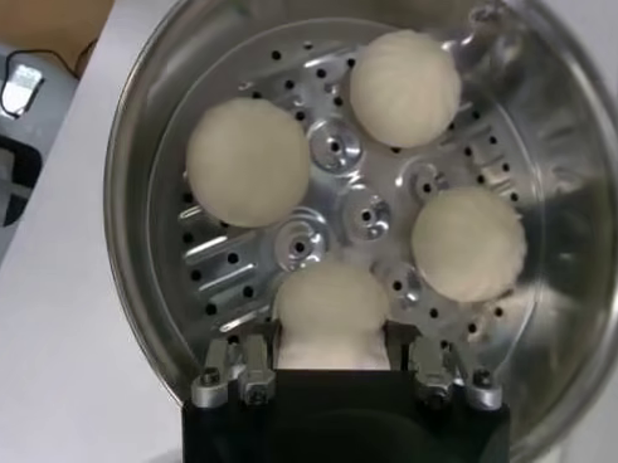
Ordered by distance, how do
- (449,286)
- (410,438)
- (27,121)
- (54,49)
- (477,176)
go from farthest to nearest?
(54,49) > (27,121) > (477,176) > (449,286) > (410,438)

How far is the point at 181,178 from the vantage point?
0.252 m

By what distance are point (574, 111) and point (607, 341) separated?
13.3 cm

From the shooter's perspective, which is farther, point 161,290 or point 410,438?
point 161,290

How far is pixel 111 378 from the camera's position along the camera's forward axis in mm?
371

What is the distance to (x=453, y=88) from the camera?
263 mm

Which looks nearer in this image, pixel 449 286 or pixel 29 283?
pixel 449 286

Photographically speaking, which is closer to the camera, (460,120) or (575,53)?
(575,53)

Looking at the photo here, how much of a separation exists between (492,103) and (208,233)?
217 mm

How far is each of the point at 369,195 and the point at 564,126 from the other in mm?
127

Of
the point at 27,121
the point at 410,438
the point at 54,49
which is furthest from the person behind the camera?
the point at 54,49

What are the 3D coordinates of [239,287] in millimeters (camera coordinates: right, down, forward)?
(-43, 34, 254)

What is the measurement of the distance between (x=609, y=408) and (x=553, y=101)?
35.6 cm

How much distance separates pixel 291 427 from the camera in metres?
0.131

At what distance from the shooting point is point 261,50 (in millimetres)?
274

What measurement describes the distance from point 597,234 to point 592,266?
0.062ft

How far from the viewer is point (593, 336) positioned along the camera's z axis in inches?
8.62

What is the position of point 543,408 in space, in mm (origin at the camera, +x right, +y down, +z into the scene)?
(130, 99, 226)

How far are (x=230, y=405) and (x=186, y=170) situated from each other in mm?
145

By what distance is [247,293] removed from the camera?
259 mm

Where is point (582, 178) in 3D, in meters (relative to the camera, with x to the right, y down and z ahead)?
(0.167, -0.033, 0.248)

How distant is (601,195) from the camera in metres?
0.237

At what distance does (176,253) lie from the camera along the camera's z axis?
245 mm
